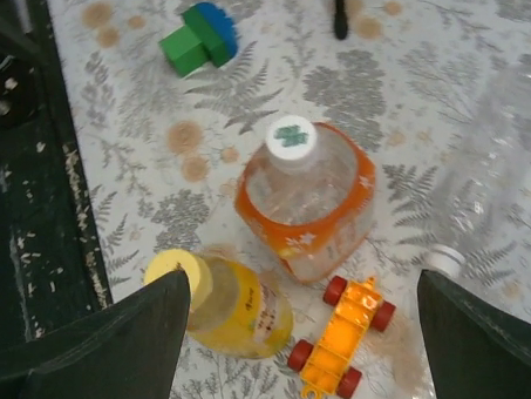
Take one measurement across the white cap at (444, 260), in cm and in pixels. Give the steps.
Actual size ≈ 2.7 cm
Edges: (431, 254), (460, 267)
Apparent size = sqrt((460 - 431)^2 + (267 - 254)^2) = 32 px
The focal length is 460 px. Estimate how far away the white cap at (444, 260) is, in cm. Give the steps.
Distance from the camera = focal length * actual size / apparent size = 460 * 2.7 / 32 = 38.8 cm
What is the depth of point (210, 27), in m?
0.499
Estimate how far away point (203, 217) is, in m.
0.467
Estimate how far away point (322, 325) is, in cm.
42.3
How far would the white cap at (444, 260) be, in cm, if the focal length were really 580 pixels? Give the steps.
Distance from the camera = focal length * actual size / apparent size = 580 * 2.7 / 32 = 48.9 cm
